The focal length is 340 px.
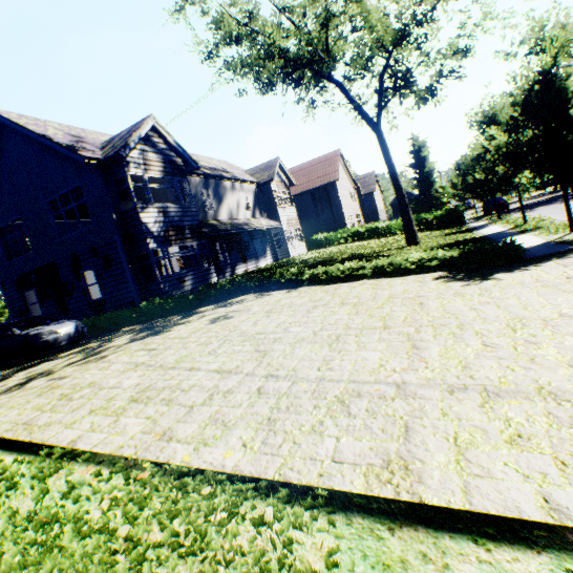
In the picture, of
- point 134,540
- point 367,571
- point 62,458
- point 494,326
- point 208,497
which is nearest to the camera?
point 367,571

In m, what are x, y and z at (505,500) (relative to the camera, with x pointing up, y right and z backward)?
(-1.52, 1.56, -2.50)

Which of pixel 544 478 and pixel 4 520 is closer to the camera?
pixel 544 478

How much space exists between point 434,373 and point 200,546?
3.31 m

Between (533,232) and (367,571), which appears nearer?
(367,571)

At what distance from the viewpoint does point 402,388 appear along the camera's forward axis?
4.27 m

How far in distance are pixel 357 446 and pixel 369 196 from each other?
6530 centimetres

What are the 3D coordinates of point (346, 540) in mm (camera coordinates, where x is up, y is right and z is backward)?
(-1864, 442, -2566)

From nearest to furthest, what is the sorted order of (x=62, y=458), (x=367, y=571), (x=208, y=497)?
1. (x=367, y=571)
2. (x=208, y=497)
3. (x=62, y=458)

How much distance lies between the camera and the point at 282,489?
3088 millimetres

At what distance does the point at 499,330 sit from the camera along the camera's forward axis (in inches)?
218

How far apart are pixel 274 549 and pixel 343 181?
1707 inches

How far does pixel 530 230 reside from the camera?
50.9 ft

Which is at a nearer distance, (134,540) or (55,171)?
(134,540)

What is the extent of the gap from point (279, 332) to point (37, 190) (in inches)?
627

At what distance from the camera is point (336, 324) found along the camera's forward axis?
747cm

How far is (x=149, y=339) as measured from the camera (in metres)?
9.36

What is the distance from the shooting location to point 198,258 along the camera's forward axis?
58.0ft

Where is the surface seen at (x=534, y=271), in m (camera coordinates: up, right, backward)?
(0.42, 6.54, -8.97)

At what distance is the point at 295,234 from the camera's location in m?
31.6

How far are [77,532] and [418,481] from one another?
2997mm

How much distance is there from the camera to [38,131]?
14.7m

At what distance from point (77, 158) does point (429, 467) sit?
16610 millimetres
